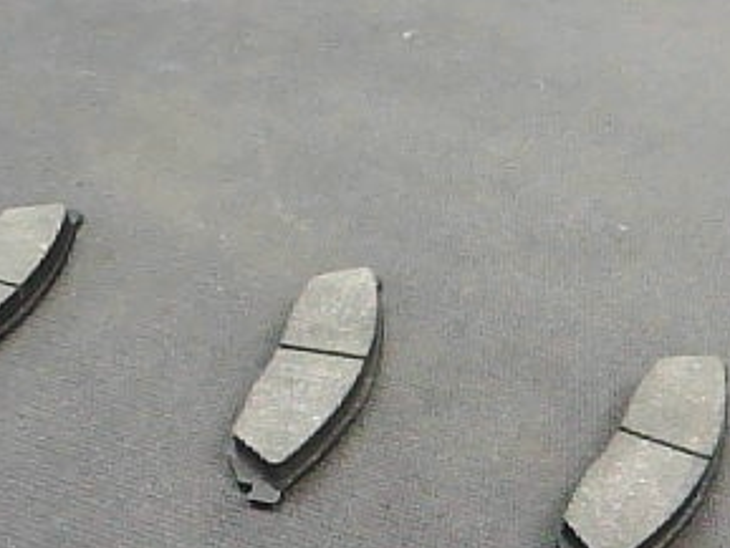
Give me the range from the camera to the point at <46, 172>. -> 552 mm
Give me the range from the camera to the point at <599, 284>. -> 481 mm
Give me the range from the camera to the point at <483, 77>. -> 599 mm
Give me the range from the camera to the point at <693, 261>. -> 489 mm
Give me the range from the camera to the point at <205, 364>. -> 460 mm
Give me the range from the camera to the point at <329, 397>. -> 426 mm
